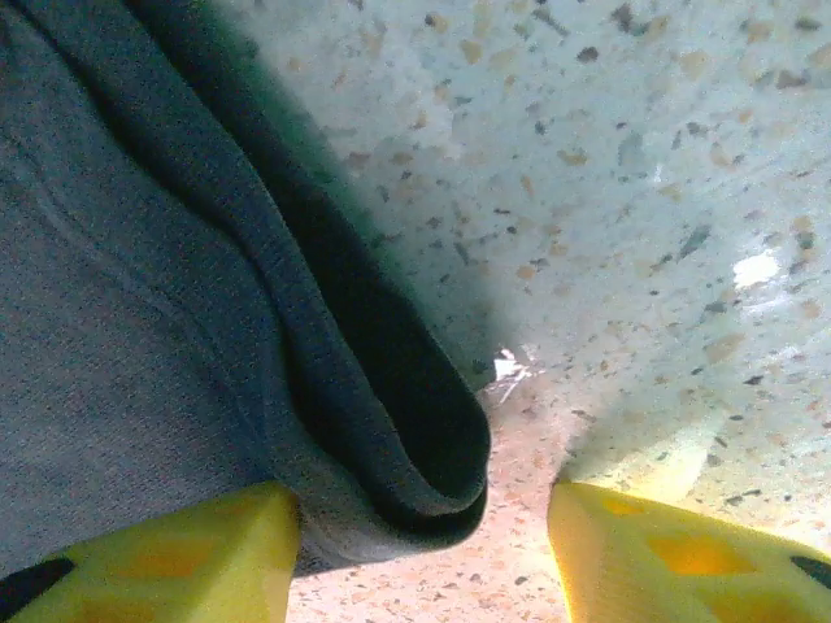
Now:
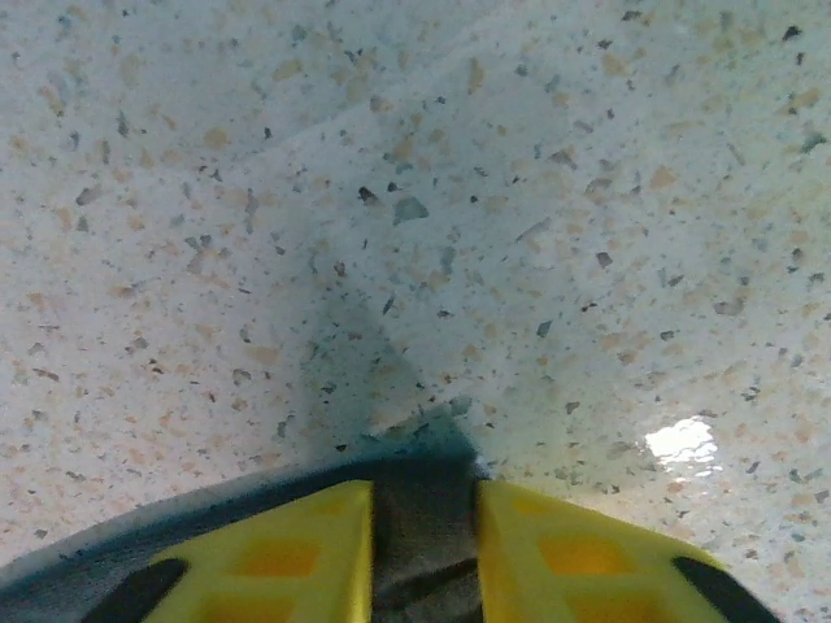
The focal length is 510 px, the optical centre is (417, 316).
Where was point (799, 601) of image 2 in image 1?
out of view
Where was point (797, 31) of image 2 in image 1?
out of view
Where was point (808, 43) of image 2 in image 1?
out of view
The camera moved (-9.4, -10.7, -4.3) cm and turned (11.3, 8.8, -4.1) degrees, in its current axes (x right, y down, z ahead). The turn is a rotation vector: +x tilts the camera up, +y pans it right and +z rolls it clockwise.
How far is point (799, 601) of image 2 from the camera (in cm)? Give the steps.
Match in image 1: out of view, so can't triangulate
Depth by eye ≈ 9.6 cm
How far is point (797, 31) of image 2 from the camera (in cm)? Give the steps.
Match in image 1: out of view, so can't triangulate
Depth by eye ≈ 6.8 cm
